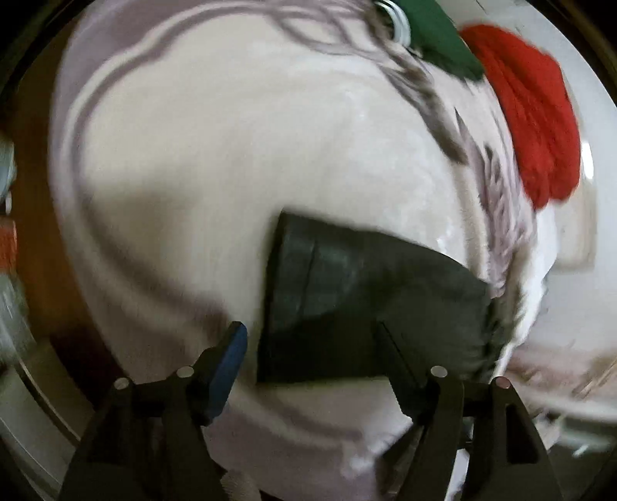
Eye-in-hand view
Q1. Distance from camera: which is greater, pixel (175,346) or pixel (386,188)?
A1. pixel (386,188)

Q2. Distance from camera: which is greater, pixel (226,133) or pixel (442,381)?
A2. pixel (226,133)

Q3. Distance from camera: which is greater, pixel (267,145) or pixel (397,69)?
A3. pixel (397,69)

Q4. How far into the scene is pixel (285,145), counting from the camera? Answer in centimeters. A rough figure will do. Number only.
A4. 16

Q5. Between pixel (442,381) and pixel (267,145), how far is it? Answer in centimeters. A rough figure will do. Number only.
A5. 17

